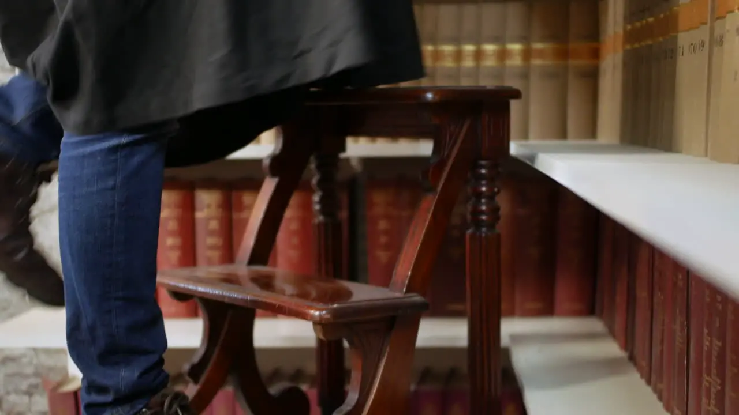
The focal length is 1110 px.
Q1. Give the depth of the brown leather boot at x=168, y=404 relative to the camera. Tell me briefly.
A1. Depth: 1.69 m.

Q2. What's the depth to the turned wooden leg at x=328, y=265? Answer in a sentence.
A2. The depth is 2.24 m.

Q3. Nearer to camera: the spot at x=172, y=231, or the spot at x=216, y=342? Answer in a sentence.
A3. The spot at x=216, y=342 is closer.

